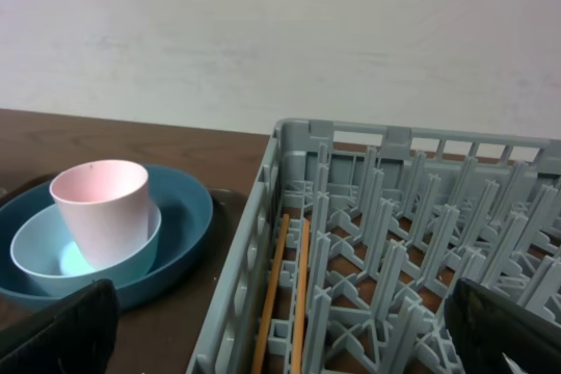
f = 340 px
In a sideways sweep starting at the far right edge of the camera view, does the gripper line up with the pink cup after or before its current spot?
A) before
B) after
B
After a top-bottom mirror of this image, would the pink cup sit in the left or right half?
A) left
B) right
A
